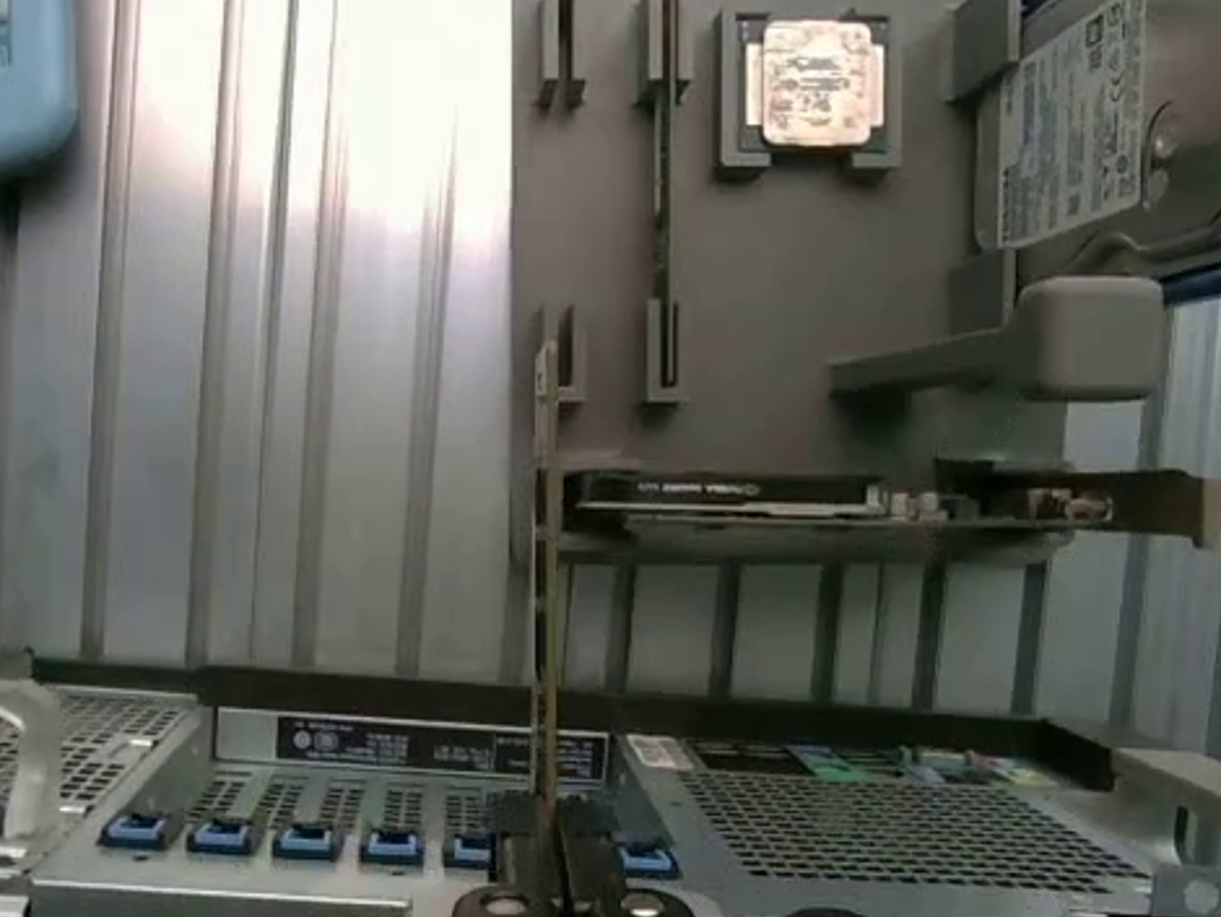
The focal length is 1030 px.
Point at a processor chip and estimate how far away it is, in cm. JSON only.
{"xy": [819, 94], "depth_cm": 35.9}
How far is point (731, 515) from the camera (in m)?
0.307
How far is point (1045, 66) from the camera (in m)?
0.324
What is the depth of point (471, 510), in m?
0.381
